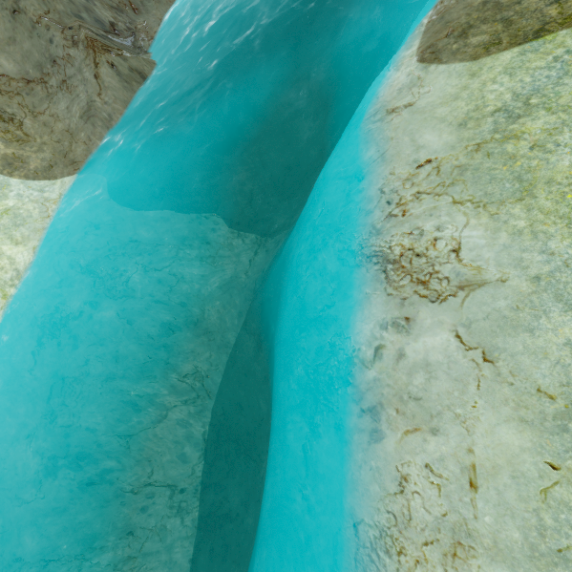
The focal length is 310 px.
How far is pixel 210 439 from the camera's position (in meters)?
12.5

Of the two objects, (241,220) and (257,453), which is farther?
(241,220)

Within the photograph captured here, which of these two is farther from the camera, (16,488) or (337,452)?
(16,488)

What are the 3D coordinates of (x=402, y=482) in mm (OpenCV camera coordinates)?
(1449, 2450, 3897)

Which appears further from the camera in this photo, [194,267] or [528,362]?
[194,267]

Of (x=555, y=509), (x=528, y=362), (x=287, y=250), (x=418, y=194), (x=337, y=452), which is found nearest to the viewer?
(x=555, y=509)

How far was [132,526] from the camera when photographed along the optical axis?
34.8 ft

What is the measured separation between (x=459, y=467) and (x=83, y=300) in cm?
1224

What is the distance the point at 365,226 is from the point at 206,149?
1172 centimetres

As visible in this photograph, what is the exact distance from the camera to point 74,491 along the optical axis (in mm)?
10183

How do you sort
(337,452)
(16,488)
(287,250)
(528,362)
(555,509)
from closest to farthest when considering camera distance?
(555,509) < (528,362) < (337,452) < (287,250) < (16,488)

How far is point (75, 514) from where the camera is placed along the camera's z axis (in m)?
10.1

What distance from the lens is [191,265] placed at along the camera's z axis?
12.5 m

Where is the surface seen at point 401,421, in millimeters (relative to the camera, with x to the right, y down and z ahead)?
(1525, 1790, 4119)

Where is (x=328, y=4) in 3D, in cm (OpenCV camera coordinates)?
(198, -1341, 1434)

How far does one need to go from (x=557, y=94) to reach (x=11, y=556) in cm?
1748

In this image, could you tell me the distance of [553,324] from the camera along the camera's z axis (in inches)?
143

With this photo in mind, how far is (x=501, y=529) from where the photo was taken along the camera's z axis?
3238mm

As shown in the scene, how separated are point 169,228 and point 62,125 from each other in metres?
6.36

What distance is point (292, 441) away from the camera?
555cm

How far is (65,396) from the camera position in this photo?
34.7ft

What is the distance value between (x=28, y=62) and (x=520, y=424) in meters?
19.6

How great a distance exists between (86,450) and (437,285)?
12244 mm
